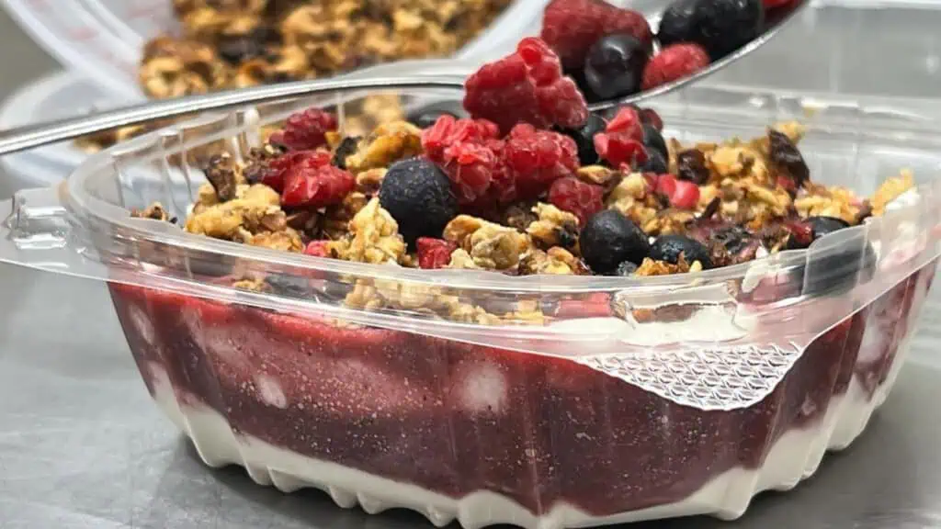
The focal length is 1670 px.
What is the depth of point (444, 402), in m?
0.250
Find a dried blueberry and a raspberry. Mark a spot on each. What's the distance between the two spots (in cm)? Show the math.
Dried blueberry: pixel (418, 197), depth ≈ 27.3 cm
Raspberry: pixel (525, 90), depth ≈ 29.6 cm
Gap in the image plane ≈ 2.7 cm
Depth gap = 29.6 - 27.3 = 2.3 cm
Total distance = sqrt(gap in the image plane^2 + depth gap^2) = sqrt(2.7^2 + 2.3^2) = 3.5 cm
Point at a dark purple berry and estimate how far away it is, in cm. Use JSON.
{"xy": [616, 66], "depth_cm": 32.6}
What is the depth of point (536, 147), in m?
0.284
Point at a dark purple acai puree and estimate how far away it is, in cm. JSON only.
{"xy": [483, 400], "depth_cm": 24.8}
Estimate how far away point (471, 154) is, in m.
0.276
